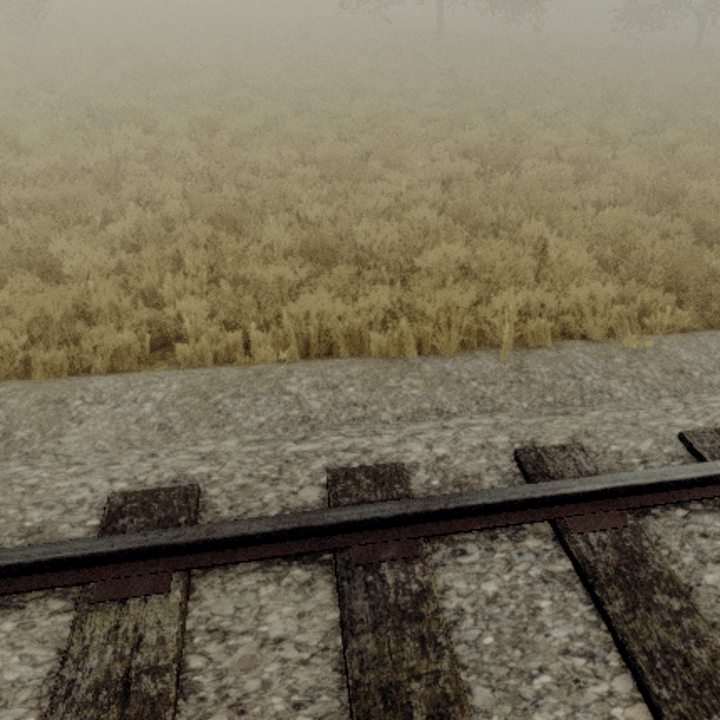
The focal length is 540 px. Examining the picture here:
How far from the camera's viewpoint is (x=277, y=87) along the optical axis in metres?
14.9

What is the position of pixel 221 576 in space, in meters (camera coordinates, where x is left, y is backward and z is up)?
(0.69, -2.78, -1.09)

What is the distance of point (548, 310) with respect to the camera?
5.55 metres

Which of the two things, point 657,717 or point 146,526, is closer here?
point 657,717

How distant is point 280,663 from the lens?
2435mm

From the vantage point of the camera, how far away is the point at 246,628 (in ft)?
8.40

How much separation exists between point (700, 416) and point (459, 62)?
21.8m

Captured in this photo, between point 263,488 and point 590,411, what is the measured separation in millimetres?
2453

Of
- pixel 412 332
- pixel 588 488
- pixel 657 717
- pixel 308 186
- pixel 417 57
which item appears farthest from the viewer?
pixel 417 57

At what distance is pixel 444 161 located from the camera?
374 inches

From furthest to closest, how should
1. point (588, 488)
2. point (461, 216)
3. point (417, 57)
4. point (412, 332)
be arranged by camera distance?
1. point (417, 57)
2. point (461, 216)
3. point (412, 332)
4. point (588, 488)

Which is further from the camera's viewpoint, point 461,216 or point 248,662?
point 461,216

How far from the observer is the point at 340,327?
16.6ft

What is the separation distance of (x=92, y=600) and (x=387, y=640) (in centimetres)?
139

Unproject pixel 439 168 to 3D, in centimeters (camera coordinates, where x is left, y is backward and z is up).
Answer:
(-143, -938, 341)

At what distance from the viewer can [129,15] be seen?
97.9ft

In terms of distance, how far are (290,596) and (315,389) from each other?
1.81 metres

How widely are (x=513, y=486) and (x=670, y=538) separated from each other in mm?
962

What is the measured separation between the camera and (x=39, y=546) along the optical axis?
2.65 meters

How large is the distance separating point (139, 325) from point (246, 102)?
8.95 metres

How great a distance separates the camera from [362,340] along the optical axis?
5143mm

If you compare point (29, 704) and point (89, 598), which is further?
point (89, 598)

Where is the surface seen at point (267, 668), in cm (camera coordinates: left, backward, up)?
(40, -242, -136)
